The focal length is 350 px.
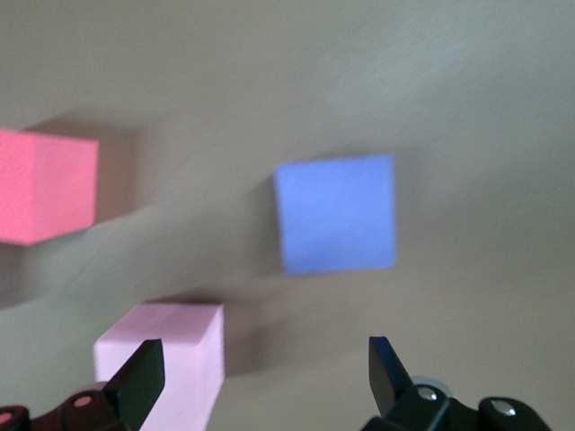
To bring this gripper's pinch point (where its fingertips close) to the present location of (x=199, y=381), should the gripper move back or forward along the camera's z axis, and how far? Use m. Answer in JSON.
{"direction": "forward", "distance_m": 0.039}

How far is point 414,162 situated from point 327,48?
0.315 ft

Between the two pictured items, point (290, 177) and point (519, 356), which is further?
point (519, 356)

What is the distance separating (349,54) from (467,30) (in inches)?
3.04

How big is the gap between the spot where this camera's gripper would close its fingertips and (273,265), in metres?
0.09

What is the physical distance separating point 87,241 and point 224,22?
181 mm

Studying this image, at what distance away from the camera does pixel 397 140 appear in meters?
0.23

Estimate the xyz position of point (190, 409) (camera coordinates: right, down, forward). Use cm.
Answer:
(-5.9, 11.4, 20.4)

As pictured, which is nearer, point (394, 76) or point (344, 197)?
point (344, 197)

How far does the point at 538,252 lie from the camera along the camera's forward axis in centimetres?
24.3

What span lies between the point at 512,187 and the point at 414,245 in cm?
7.7

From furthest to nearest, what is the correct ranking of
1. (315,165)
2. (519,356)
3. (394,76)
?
(519,356), (394,76), (315,165)

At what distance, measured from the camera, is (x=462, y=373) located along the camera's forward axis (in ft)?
0.85

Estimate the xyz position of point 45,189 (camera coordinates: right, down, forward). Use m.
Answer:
(-0.141, -0.016, 0.198)

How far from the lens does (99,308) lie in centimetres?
25.9

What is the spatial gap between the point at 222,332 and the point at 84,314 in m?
0.10

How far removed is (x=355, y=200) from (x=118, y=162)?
0.17m

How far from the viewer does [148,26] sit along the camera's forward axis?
23.0 centimetres

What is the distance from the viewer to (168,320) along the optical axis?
23.0 cm

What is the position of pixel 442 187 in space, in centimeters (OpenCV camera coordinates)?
(10.5, -2.1, 23.9)

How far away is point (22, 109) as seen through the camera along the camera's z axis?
241 millimetres

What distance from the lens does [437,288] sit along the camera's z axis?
24.9 cm

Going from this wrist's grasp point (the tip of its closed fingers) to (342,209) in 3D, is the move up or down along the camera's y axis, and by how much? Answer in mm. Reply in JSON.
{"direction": "up", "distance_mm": 64}

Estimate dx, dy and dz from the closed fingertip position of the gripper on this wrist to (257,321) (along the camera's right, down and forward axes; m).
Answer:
(-0.013, 0.017, 0.093)

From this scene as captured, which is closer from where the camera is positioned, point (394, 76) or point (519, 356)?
point (394, 76)

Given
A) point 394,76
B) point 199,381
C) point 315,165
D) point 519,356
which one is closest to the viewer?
point 315,165

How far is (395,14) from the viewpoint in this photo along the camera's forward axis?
0.735 feet
